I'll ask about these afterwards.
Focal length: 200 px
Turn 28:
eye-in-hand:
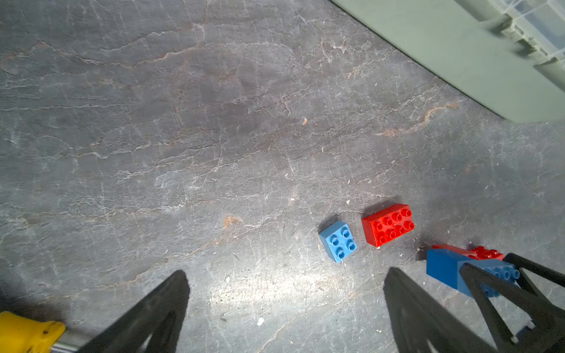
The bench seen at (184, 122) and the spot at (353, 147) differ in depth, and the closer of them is the bench seen at (184, 122).
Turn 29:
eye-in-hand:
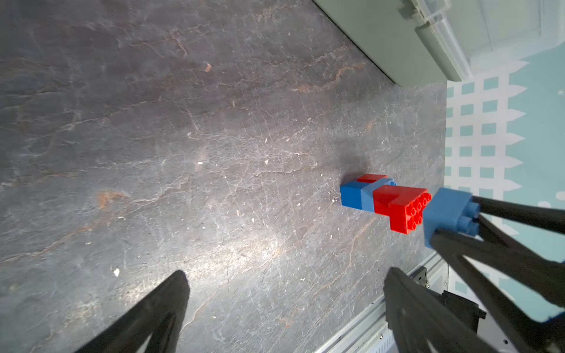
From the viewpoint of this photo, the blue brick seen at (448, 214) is one hundred thirty-five millimetres away.
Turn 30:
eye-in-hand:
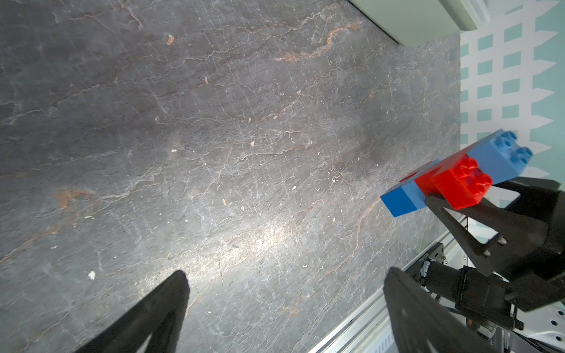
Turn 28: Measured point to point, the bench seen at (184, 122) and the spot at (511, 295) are three hundred fifty-seven millimetres apart.
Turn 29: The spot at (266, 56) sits two hundred thirty-four millimetres from the camera.
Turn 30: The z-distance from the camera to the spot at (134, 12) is one hundred fifty-six millimetres.
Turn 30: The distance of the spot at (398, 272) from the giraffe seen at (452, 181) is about one hundred thirty-four millimetres.
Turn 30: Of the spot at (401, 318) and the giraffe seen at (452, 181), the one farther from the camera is the giraffe seen at (452, 181).
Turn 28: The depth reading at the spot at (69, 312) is one hundred seventy-one millimetres.
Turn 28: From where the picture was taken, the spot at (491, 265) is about two hundred twenty-two millimetres away.
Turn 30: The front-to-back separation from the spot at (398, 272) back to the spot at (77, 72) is fifty-three millimetres.
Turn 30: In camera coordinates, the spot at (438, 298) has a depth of four hundred seventy-four millimetres.
